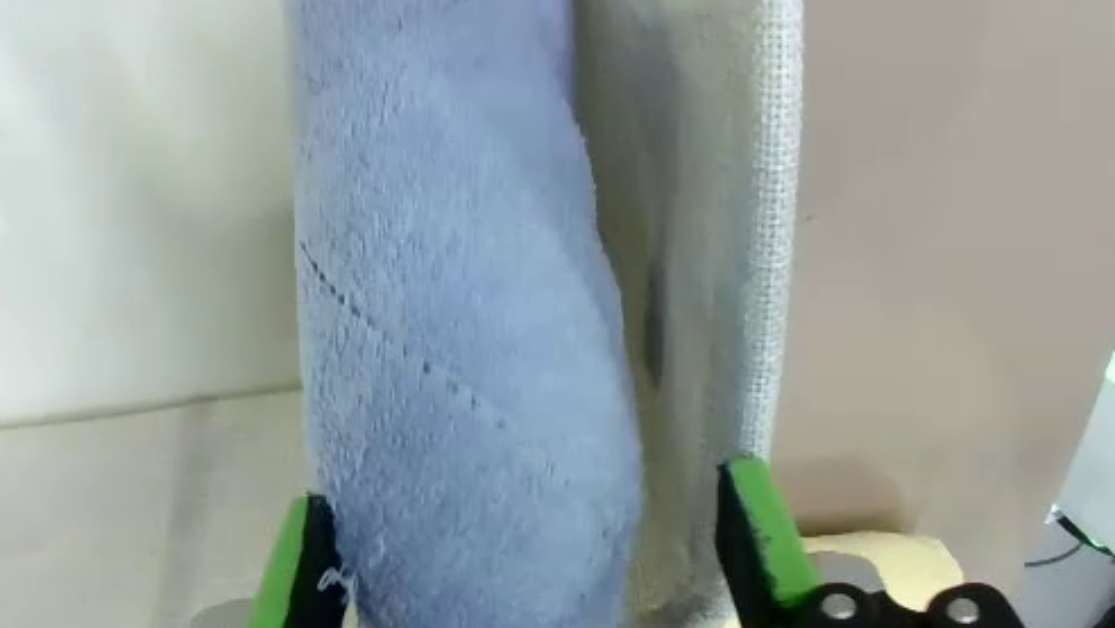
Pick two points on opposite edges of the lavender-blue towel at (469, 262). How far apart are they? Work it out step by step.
True size ≈ 6.0 cm
Opposite edges: (298, 287), (601, 244)
Size in pixels = √((601 - 298)² + (287 - 244)²) = 306 px
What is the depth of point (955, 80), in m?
0.262
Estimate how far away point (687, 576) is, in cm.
16.4
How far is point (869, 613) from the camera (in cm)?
9.1
